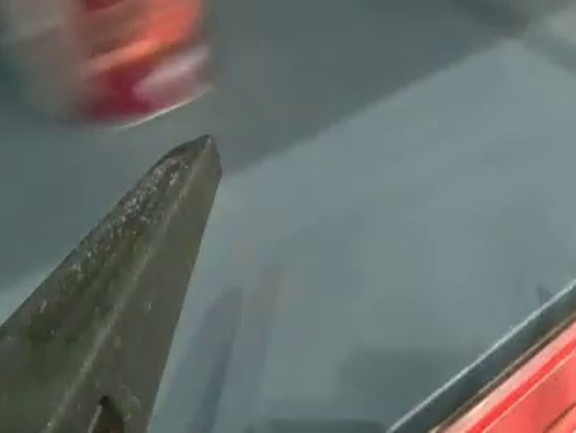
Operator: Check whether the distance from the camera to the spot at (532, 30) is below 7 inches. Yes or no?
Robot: no
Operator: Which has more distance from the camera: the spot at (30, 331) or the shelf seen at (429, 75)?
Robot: The shelf seen at (429, 75), I'd say.
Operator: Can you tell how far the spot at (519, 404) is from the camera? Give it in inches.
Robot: It's 7.0 inches away.
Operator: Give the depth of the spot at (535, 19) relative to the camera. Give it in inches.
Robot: About 11.5 inches from the camera.
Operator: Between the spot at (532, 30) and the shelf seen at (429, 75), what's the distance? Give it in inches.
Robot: ~2.6 inches
